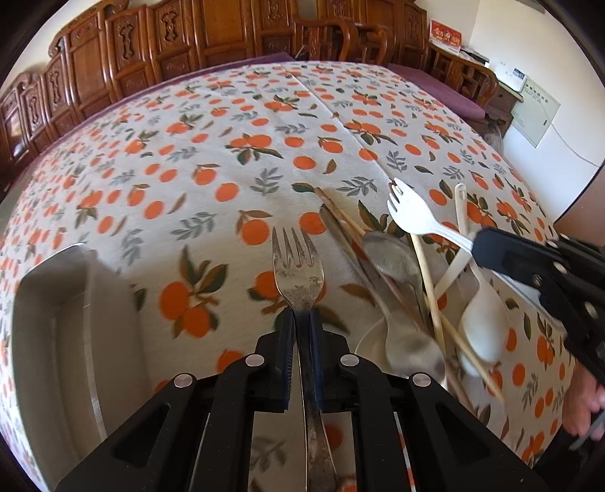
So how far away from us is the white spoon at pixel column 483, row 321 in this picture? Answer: 11.5 centimeters
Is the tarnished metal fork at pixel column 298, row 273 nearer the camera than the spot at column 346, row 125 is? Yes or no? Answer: yes
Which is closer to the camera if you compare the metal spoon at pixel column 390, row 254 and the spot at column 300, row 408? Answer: the spot at column 300, row 408
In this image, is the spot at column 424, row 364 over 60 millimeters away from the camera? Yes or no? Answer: yes
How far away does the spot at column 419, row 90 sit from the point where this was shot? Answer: 37.2 centimeters
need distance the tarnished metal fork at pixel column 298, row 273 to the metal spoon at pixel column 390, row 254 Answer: 6.0 centimeters
